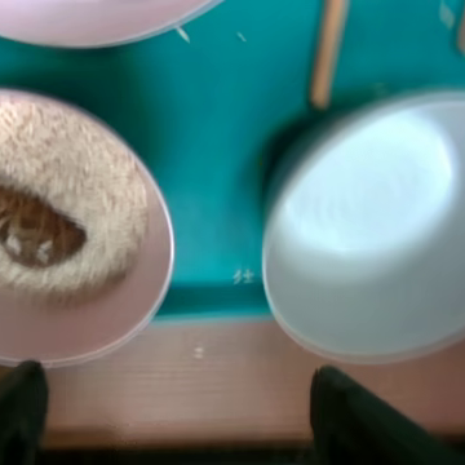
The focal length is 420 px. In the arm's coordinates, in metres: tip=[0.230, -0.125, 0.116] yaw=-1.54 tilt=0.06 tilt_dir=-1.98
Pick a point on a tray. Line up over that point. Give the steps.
Tray: at (200, 97)
Where the gripper would land: (168, 226)
Gap right in the image ≈ 0.015 m
Gap up in the image ≈ 0.043 m
Image right, in the arm's axes = (cos(yaw), sin(yaw)) = (cos(-1.54), sin(-1.54)) = (0.031, -1.000)
Image up, in the arm's axes = (-sin(yaw), cos(yaw)) = (1.000, 0.031)
Move = gap right × image right + gap up × image up = 0.015 × (0.031, -1.000) + 0.043 × (1.000, 0.031) = (0.043, -0.014) m
Target = tip + move = (0.230, -0.125) + (0.043, -0.014) = (0.273, -0.139) m
Distance to move = √(0.043² + (-0.014)²) = 0.045 m
Lined up before the move (within 0.02 m)? 0.045 ≥ 0.02, so no
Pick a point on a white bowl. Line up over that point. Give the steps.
White bowl: at (416, 215)
Where the gripper would land: (168, 226)
Gap right in the image ≈ 0.126 m
Gap up in the image ≈ -0.014 m (as if seen from straight overhead; perspective puts the point's pixel above the landing spot)
Image right, in the arm's axes = (cos(yaw), sin(yaw)) = (cos(-1.54), sin(-1.54)) = (0.031, -1.000)
Image up, in the arm's axes = (-sin(yaw), cos(yaw)) = (1.000, 0.031)
Move = gap right × image right + gap up × image up = 0.126 × (0.031, -1.000) + (-0.014) × (1.000, 0.031) = (-0.010, -0.126) m
Target = tip + move = (0.230, -0.125) + (-0.010, -0.126) = (0.220, -0.251) m
Distance to move = √((-0.010)² + (-0.126)²) = 0.126 m
Lined up before the move (within 0.02 m)? 0.126 ≥ 0.02, so no
